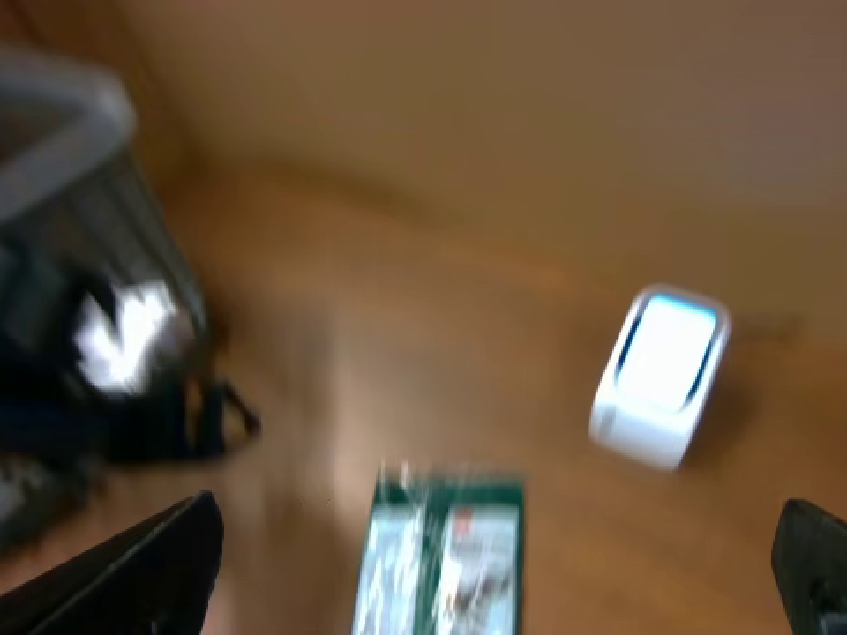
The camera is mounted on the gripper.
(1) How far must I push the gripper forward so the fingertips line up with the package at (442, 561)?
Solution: Roughly 293 mm.
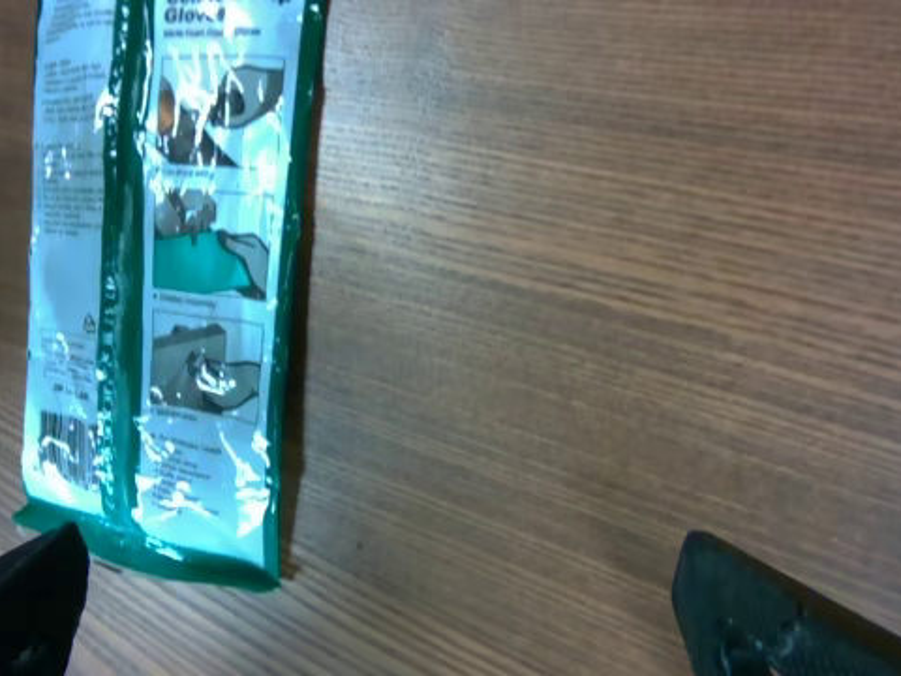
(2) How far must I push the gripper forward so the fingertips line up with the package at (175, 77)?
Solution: Roughly 172 mm.
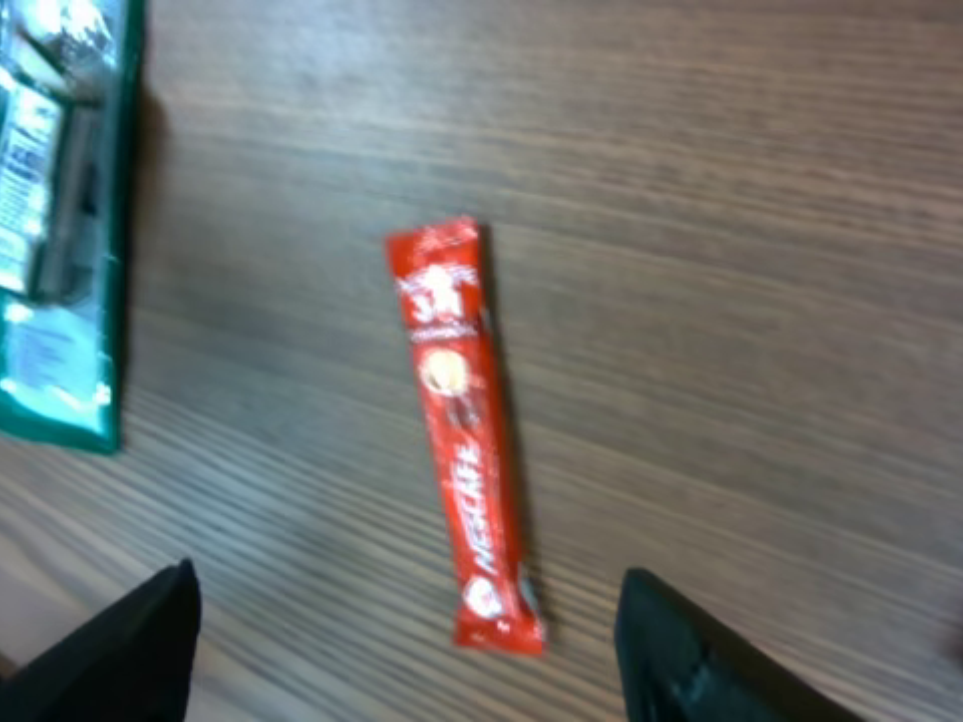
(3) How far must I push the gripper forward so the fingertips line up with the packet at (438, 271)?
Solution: Roughly 141 mm.
